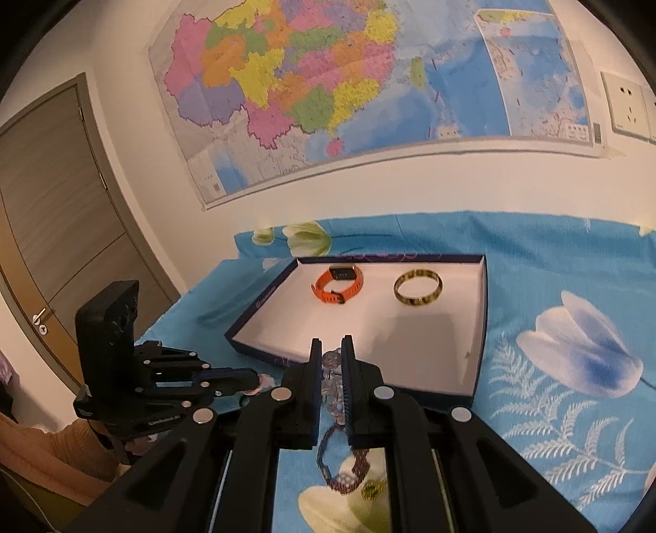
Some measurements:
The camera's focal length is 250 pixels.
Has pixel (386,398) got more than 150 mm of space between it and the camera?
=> Nope
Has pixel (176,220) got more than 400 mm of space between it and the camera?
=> Yep
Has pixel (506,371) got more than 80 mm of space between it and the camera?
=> Yep
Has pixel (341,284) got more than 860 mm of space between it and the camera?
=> Nope
